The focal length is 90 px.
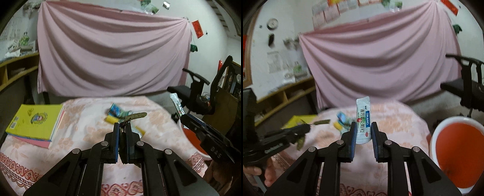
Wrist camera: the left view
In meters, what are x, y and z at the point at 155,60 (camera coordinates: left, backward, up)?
(-0.389, -0.924, 0.465)

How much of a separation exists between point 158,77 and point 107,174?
1.100 m

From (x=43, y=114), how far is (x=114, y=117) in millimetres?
213

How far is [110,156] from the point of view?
64mm

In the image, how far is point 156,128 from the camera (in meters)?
0.236

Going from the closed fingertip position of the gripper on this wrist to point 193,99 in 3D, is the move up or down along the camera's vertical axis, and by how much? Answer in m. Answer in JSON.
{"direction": "up", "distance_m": 0.054}

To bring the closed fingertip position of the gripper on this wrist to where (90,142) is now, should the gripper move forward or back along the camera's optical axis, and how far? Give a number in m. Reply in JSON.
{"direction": "forward", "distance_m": 0.040}

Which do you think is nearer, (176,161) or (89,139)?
(176,161)

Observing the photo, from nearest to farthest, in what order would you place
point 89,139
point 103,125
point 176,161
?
point 176,161, point 89,139, point 103,125

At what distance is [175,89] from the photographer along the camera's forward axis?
2.200 feet

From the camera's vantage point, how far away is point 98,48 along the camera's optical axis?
0.719 m

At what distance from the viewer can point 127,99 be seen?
11.91 inches

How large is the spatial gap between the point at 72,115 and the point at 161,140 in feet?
0.774

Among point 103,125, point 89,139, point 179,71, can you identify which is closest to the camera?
point 89,139

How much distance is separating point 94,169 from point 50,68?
0.942 m

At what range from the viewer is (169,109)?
1358 millimetres

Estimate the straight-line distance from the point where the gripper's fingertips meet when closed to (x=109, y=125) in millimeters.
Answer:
98

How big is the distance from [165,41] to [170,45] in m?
0.098

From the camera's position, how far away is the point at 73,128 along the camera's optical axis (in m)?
0.188

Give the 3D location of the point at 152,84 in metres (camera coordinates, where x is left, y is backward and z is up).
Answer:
(-0.377, -1.056, 0.209)

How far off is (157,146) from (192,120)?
0.099m

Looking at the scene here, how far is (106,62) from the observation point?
0.824 metres

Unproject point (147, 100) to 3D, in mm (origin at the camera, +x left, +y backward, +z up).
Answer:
(-98, -328, 3)

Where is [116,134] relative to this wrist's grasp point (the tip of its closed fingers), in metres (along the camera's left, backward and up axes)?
(0.004, 0.038, 0.001)

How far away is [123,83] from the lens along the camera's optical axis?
96.1cm

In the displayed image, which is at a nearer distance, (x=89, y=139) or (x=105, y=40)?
(x=89, y=139)

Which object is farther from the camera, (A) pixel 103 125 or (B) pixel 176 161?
(A) pixel 103 125
